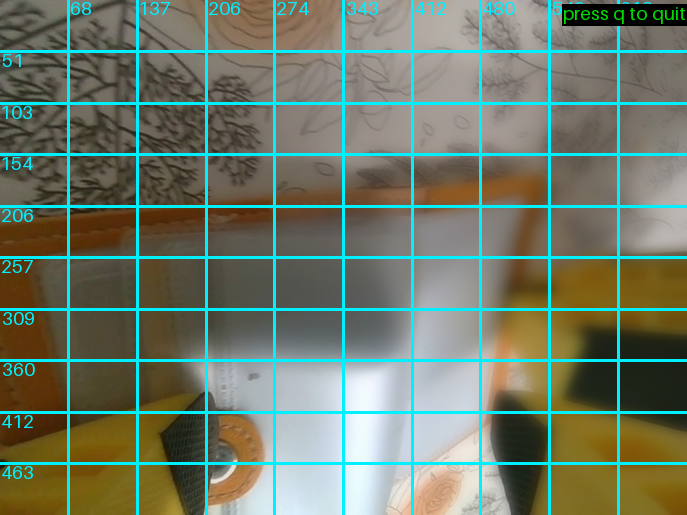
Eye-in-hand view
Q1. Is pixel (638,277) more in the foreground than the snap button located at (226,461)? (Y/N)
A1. N

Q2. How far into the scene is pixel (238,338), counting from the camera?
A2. The estimated depth of pixel (238,338) from the camera is 3.6 inches.

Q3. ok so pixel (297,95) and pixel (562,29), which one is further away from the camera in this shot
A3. Of pixel (297,95) and pixel (562,29), the camera is farther from pixel (562,29).

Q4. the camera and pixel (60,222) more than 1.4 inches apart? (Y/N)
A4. Y

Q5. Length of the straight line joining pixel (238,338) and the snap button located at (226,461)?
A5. The distance separating pixel (238,338) and the snap button located at (226,461) is roughly 1.2 inches.

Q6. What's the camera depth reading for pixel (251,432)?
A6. The distance from the camera to pixel (251,432) is 3.9 inches.

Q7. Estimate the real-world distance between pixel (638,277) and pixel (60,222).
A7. The direct distance between pixel (638,277) and pixel (60,222) works out to 6.5 inches.

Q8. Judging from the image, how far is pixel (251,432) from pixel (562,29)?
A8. The actual distance between pixel (251,432) and pixel (562,29) is close to 6.0 inches.

